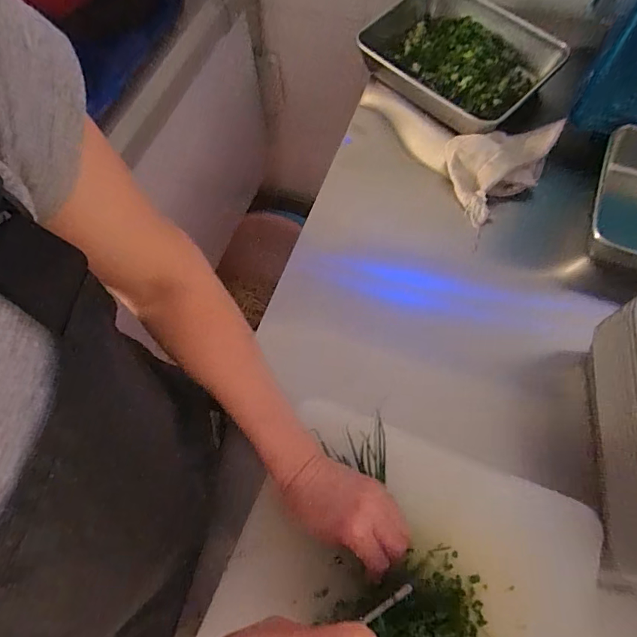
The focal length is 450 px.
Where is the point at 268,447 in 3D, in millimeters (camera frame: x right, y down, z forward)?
(-44, 114, 395)

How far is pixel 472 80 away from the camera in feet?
2.09

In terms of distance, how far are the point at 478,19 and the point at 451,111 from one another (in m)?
0.19

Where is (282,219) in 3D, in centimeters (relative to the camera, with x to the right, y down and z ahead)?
(-10.5, -29.1, 131.9)

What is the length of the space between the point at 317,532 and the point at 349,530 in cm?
3.1

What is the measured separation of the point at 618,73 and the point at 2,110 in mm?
628

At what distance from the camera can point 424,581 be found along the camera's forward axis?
1.341 feet

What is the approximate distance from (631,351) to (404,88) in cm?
47.1

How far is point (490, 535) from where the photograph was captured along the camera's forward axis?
424mm

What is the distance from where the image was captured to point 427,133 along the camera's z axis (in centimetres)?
70.3

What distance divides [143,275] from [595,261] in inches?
20.81

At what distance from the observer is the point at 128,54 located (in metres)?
0.64

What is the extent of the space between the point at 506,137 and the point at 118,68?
554mm

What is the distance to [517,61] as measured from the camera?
0.68 meters

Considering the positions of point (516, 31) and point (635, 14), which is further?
point (516, 31)

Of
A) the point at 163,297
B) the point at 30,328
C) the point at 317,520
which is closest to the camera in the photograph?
the point at 30,328

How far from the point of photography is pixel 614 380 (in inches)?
18.24

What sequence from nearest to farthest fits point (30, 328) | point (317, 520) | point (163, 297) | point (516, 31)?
1. point (30, 328)
2. point (163, 297)
3. point (317, 520)
4. point (516, 31)

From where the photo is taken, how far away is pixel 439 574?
0.41 metres

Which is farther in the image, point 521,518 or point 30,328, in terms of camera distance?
point 521,518

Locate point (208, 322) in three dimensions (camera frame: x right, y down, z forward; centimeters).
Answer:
(-8.6, 0.3, 35.0)

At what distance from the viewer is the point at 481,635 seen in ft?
1.29

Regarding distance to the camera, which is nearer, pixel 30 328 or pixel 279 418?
pixel 30 328
